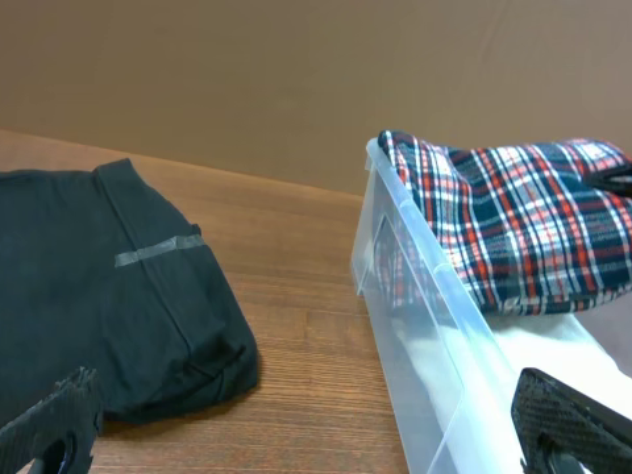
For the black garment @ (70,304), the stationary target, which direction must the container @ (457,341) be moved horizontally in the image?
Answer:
Left
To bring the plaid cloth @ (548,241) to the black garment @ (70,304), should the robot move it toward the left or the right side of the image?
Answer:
Left
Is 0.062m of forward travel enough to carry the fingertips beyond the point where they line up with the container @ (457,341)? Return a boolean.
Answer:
False
